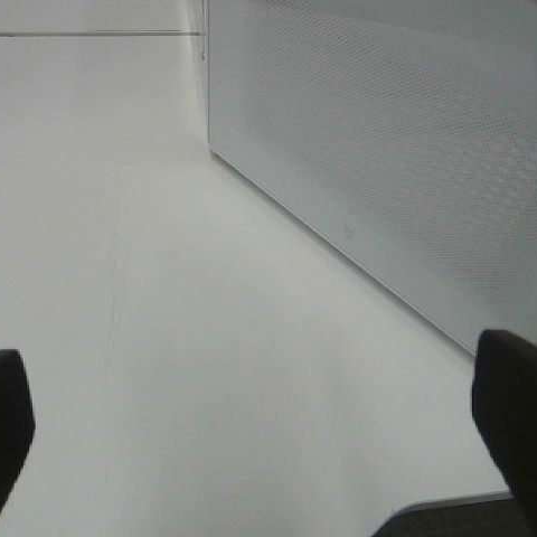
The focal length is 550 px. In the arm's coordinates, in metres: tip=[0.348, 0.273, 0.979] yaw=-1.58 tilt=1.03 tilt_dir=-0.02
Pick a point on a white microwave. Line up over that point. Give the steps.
White microwave: at (434, 133)
Going straight down, the gripper lands: below the image
Offset right in the image ≈ 0.110 m
Offset up in the image ≈ 0.204 m
Image right, in the arm's axes = (cos(yaw), sin(yaw)) = (cos(-1.58), sin(-1.58)) = (-0.009, -1.000)
Image up, in the arm's axes = (-sin(yaw), cos(yaw)) = (1.000, -0.009)
Move = offset right · image right + offset up · image up = 0.110 · (-0.009, -1.000) + 0.204 · (1.000, -0.009) = (0.203, -0.112) m
Target = tip + move = (0.348, 0.273) + (0.203, -0.112) = (0.551, 0.161) m
Length of the move = √(0.203² + (-0.112)²) = 0.232 m
Lined up before moving (within 0.02 m)? 0.232 ≥ 0.02, so no
